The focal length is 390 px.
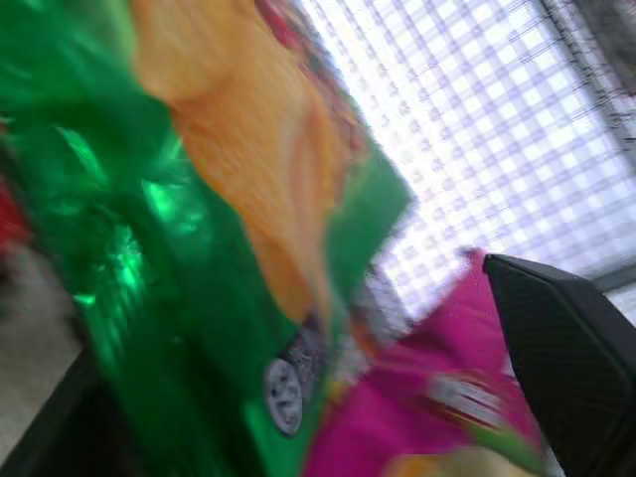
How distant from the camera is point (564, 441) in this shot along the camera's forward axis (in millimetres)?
69

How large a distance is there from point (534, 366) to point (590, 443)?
1.8cm

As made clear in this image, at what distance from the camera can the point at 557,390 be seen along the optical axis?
2.81 inches

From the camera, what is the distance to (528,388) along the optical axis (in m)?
0.082

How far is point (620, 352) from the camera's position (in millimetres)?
60

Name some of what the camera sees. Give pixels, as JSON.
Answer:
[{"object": "green bag", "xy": [200, 248]}]

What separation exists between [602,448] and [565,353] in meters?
0.015

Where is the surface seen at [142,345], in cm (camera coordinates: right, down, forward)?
(-2.9, 1.8, 6.6)

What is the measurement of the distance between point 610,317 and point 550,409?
0.84 inches

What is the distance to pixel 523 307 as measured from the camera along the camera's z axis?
0.085 m

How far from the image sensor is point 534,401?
0.079 m

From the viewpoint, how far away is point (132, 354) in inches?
2.58

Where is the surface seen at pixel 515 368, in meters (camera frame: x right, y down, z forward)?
(0.045, 0.029, 0.088)

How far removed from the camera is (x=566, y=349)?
6.9 cm
